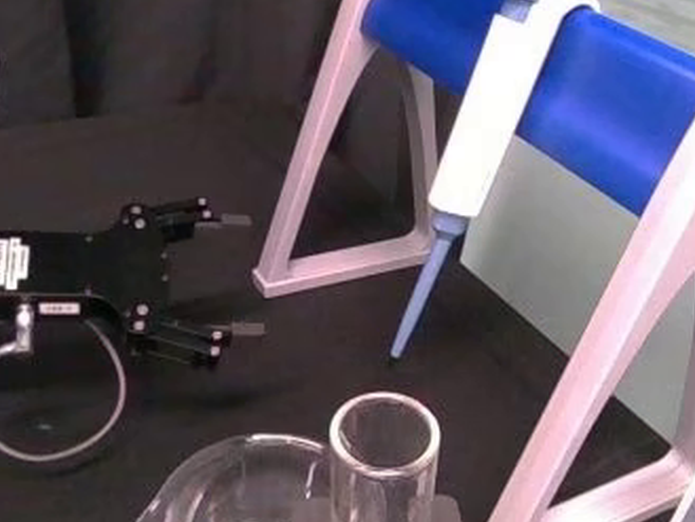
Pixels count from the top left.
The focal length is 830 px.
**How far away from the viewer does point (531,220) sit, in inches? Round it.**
approx. 41in

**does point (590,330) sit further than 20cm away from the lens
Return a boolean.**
true

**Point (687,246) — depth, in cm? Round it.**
approx. 35cm

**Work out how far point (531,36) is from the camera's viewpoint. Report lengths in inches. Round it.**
approx. 16in

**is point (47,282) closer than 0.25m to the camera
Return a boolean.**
false

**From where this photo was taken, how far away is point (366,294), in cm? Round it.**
approx. 65cm

